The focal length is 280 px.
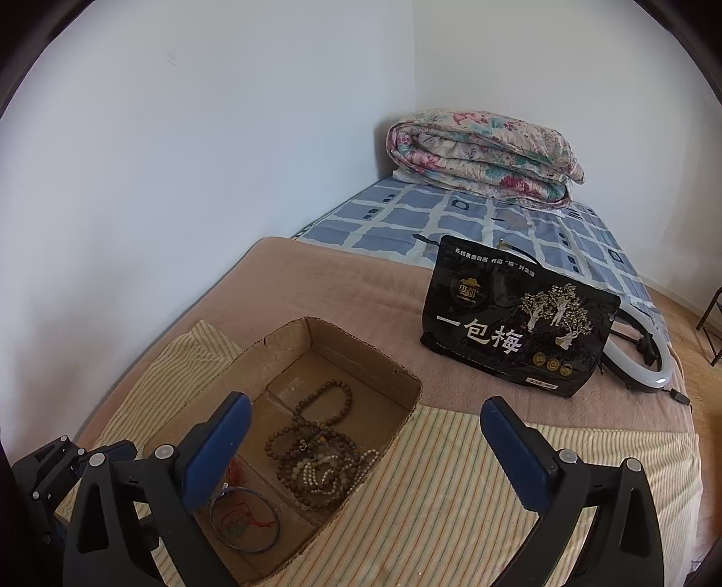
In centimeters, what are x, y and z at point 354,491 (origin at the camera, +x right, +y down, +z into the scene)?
(-0.7, 13.6, 18.1)

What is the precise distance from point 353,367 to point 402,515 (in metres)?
0.175

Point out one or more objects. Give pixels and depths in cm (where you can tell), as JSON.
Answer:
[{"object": "open cardboard box", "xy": [361, 348], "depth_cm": 29.4}, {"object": "blue bangle", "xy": [246, 526]}, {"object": "white ring light", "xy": [641, 361]}, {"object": "black snack bag", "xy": [515, 325], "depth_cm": 29.4}]

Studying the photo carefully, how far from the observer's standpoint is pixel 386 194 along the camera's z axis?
2.913ft

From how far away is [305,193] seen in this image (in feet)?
2.175

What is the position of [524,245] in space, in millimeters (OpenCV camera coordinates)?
(423, -178, 625)

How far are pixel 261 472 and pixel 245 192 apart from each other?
49.6 cm

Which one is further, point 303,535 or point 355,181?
point 355,181

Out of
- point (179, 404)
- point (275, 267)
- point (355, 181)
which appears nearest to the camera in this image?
point (179, 404)

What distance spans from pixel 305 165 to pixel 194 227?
34.4cm

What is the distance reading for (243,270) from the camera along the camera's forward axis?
1.650 ft

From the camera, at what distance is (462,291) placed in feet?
1.017

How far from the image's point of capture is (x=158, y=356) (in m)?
0.350

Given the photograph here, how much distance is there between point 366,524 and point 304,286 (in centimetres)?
37.6

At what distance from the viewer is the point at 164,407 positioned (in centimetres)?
28.4

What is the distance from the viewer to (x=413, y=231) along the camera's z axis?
2.123 feet

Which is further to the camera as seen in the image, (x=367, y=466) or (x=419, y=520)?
(x=367, y=466)

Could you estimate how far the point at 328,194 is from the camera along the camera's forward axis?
2.502 feet
